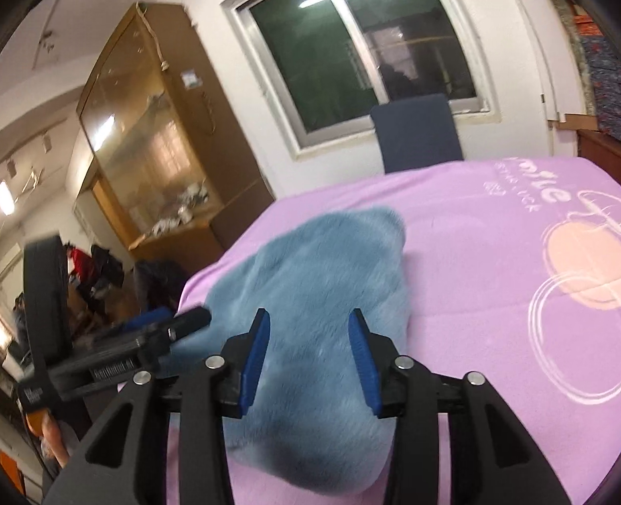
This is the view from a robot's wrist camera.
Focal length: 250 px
In this photo, of point (273, 145) and point (428, 258), the one closer to the camera is point (428, 258).
Point (202, 220) lies at roughly 43.8 inches from the camera.
Point (181, 195) and point (452, 294) sit about 75.4 inches from each other.
The camera depth at point (181, 195) is 66.0 inches.
Measured in 3D, the distance from point (202, 220) to point (428, 258) is 42.7 inches.
